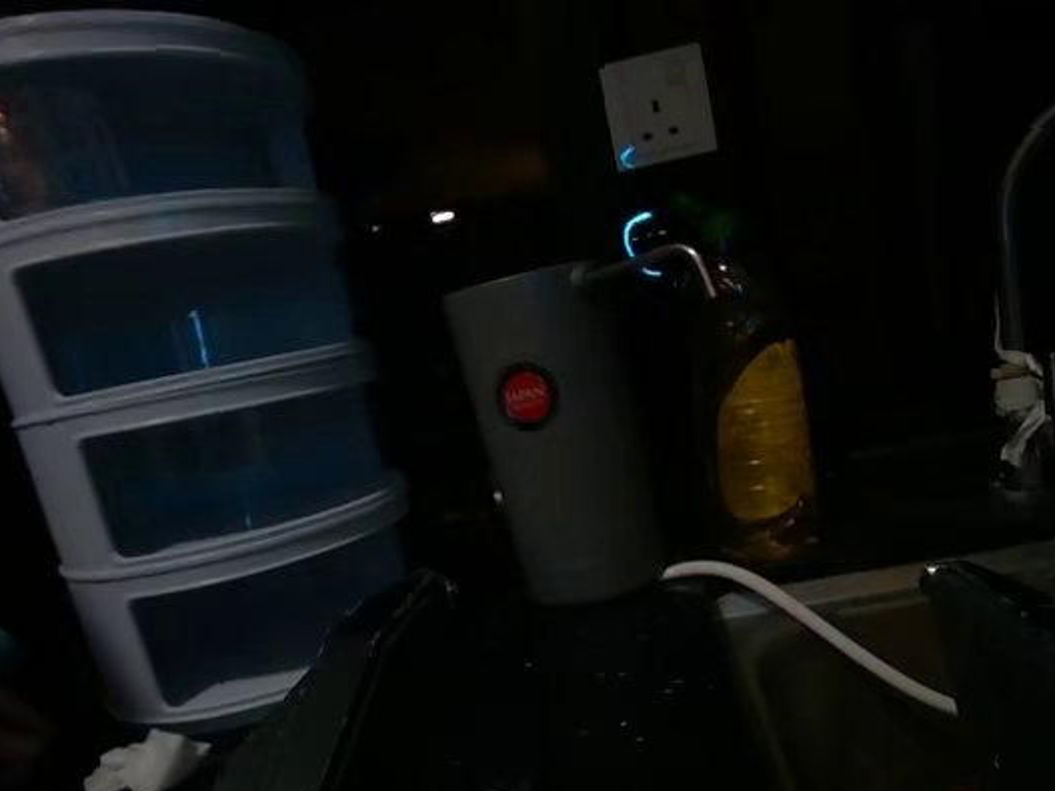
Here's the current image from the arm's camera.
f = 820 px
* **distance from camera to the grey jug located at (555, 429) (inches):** 22
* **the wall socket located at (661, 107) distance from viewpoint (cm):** 61
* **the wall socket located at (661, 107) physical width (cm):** 8
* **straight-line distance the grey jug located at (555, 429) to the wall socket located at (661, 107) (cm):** 27
